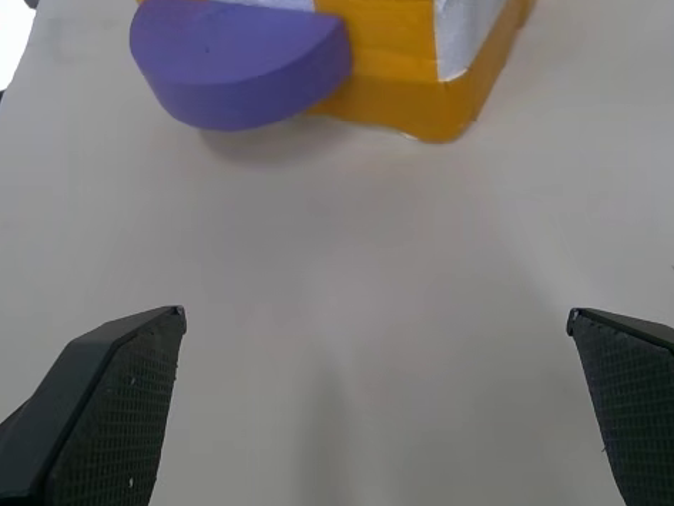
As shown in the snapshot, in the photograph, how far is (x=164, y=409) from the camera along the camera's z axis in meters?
0.09

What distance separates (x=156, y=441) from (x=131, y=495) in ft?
0.04

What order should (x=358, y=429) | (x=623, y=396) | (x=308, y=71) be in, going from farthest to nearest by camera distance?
(x=308, y=71), (x=358, y=429), (x=623, y=396)

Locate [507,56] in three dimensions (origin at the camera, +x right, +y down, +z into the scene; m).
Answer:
(0.080, -0.092, 0.269)

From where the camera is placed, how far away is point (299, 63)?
0.720 ft

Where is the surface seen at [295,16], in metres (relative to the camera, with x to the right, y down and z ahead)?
(-0.017, -0.096, 0.232)

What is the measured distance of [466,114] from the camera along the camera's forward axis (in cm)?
24.2

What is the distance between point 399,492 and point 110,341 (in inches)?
4.52

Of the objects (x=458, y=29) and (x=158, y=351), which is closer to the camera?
(x=158, y=351)

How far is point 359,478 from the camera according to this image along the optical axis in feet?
0.55

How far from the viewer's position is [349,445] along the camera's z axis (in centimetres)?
17.2

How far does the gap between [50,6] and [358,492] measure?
403 millimetres

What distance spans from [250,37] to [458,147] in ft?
0.32

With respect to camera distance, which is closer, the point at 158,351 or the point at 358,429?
the point at 158,351

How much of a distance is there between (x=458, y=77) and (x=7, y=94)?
0.29 m

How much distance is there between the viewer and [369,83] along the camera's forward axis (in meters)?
0.24

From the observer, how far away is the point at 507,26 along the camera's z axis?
25.8 cm

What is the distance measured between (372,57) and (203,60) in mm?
70

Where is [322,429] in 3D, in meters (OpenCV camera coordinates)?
(-0.005, 0.056, 0.176)

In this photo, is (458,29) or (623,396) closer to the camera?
(623,396)

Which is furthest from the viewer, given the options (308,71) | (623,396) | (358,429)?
(308,71)

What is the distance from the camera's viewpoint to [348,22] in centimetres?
22.6

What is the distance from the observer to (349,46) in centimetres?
23.3
